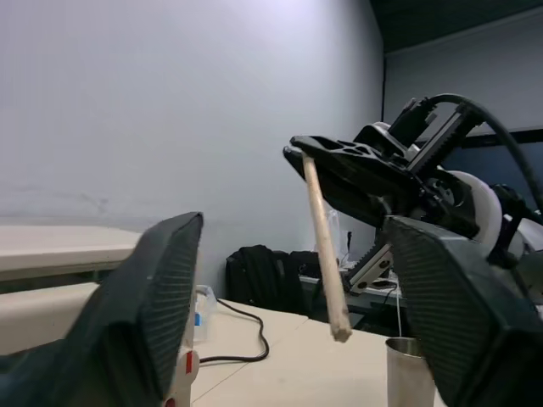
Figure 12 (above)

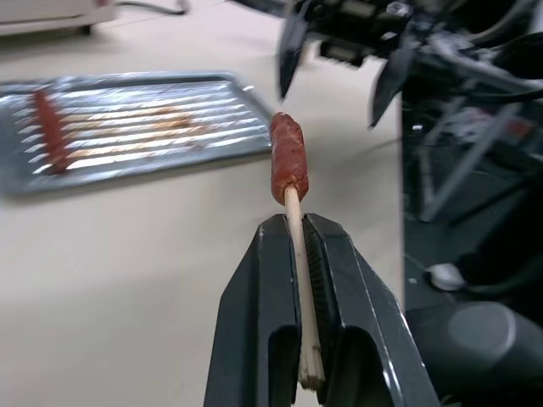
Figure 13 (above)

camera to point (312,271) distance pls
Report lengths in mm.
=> The depth is 75 millimetres.
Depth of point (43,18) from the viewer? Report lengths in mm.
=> The camera is 324 millimetres from point (43,18).
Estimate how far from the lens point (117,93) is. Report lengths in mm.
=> It's 303 millimetres away.
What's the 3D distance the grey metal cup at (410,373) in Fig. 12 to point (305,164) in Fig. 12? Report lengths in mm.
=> About 297 millimetres, straight-line.
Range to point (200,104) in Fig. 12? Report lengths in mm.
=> Somewhere near 931 millimetres.
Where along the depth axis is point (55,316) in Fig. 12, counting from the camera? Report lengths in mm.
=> 220 millimetres or so.
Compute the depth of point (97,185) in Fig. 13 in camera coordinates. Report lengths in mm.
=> 212 millimetres from the camera.
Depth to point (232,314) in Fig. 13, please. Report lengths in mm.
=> Roughly 64 millimetres from the viewpoint.
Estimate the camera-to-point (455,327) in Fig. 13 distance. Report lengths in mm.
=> 373 millimetres or so.
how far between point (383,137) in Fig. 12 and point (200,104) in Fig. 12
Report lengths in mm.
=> Close to 775 millimetres.
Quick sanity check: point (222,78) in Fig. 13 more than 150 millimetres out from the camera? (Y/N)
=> Y.
